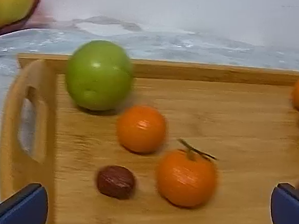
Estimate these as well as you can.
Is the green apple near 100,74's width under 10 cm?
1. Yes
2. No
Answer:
1
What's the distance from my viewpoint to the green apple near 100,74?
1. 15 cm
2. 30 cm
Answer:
2
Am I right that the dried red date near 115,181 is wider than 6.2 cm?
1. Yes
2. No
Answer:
2
